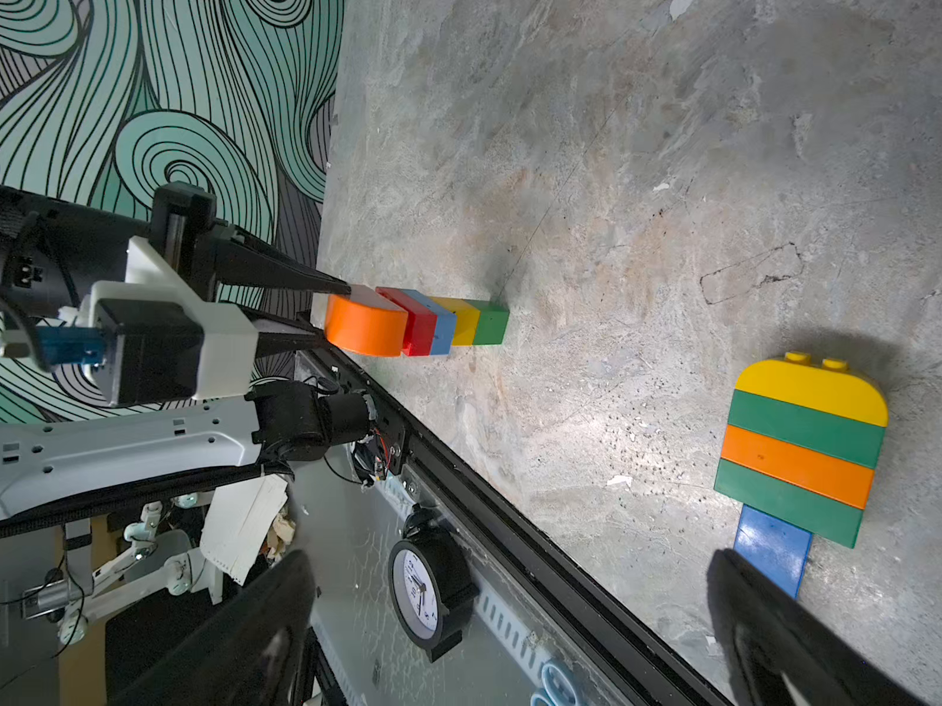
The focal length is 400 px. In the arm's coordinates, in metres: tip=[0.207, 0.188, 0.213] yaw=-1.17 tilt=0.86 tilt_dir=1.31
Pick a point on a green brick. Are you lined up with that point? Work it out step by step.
Green brick: pixel (816, 513)
Going straight down, the gripper lands at: (719, 449)
Offset right in the image ≈ 0.044 m
Offset up in the image ≈ -0.023 m
Image right, in the arm's axes = (cos(yaw), sin(yaw)) = (cos(-1.17), sin(-1.17)) = (0.390, -0.921)
Image up, in the arm's axes = (-sin(yaw), cos(yaw)) = (0.921, 0.390)
Move = offset right × image right + offset up × image up = 0.044 × (0.390, -0.921) + (-0.023) × (0.921, 0.390) = (-0.004, -0.049) m
New position = tip + move = (0.207, 0.188) + (-0.004, -0.049) = (0.203, 0.139) m
Length of the move = √((-0.004)² + (-0.049)²) = 0.049 m
Lined up (within 0.02 m)? 0.049 ≥ 0.02, so no
